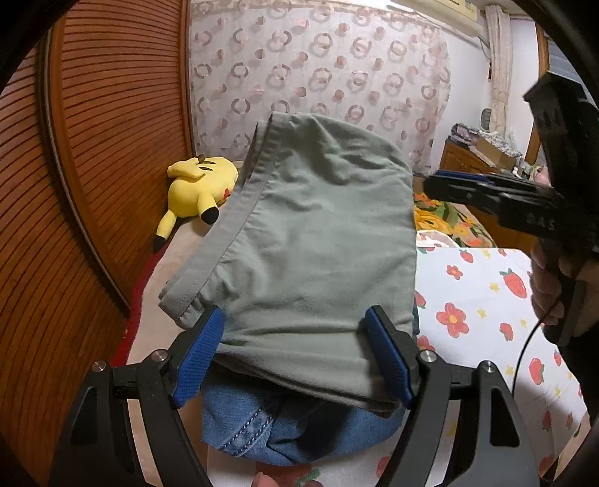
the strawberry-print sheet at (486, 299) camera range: 10.4 inches
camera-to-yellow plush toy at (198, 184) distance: 29.1 inches
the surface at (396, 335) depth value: 3.3 inches
